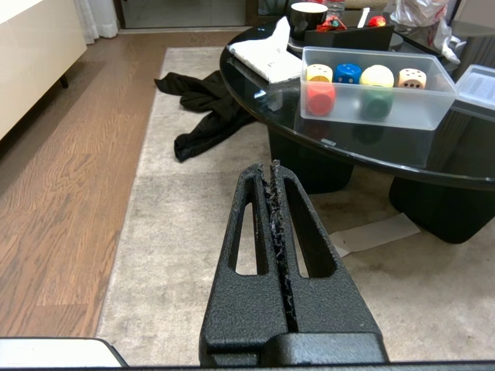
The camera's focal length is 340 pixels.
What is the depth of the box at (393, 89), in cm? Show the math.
True span ≈ 24.7 cm
Edge pixels: (300, 82), (456, 94)
Span in pixels = √((456 − 300)² + (94 − 82)²) = 156 px
Depth = focal length × true span ÷ span in pixels = 340 × 24.7 ÷ 156 = 53.8 cm
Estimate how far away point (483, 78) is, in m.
0.75
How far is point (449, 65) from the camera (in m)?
0.81
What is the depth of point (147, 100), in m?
1.54
